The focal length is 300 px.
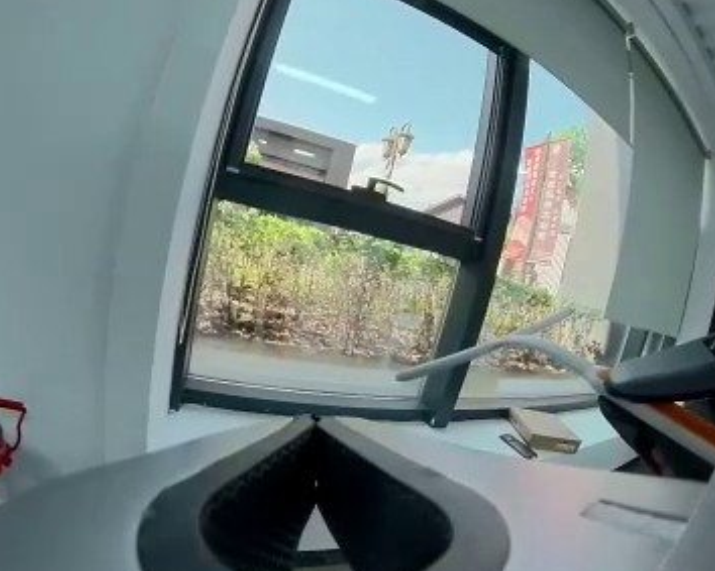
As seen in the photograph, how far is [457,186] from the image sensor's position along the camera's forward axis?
974 mm

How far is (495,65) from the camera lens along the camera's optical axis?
3.027 ft

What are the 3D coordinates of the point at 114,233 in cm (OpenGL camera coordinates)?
(-38.6, 8.2, -39.4)

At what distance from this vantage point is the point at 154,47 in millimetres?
351

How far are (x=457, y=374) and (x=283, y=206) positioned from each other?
0.78 meters

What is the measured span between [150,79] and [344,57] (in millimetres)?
596

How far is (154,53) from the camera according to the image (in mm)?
354

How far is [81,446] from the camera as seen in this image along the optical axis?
428 millimetres

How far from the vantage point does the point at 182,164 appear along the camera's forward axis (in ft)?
1.36

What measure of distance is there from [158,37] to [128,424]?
0.70 m

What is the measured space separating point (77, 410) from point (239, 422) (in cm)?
42.5

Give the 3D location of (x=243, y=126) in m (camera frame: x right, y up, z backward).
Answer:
(-0.272, 0.392, -0.657)

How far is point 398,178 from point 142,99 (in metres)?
0.70

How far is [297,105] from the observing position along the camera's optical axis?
2.442ft

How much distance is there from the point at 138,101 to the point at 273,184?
1.266 feet

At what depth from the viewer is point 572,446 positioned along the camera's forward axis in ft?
3.29

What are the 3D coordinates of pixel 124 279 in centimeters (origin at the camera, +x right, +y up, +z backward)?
(-37.7, 0.6, -41.4)

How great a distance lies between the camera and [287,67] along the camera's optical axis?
0.71m
